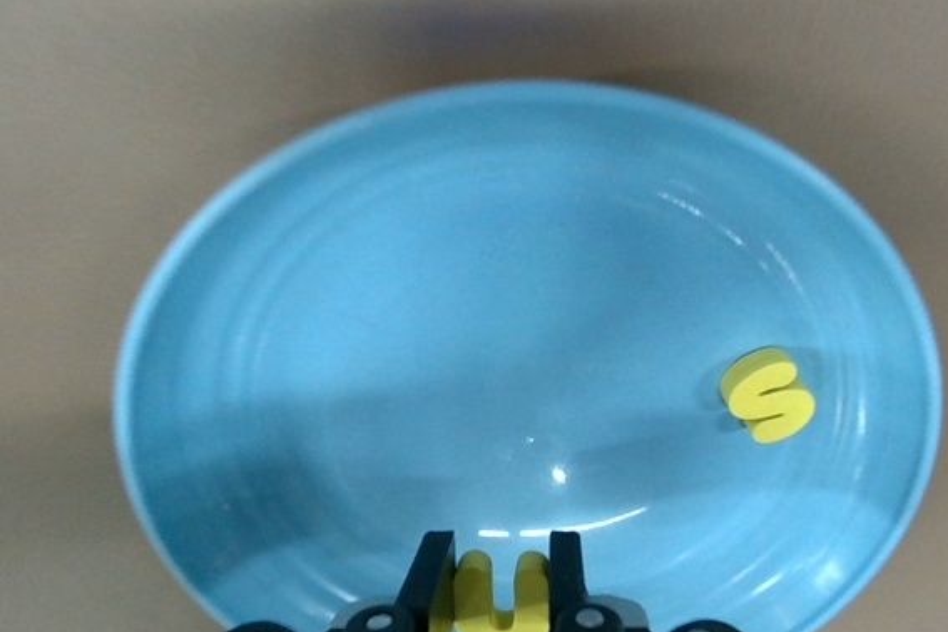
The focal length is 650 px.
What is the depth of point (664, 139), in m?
0.127
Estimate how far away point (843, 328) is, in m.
0.156
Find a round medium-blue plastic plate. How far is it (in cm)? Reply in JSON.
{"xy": [418, 333], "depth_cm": 16.2}
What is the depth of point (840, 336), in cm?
15.8
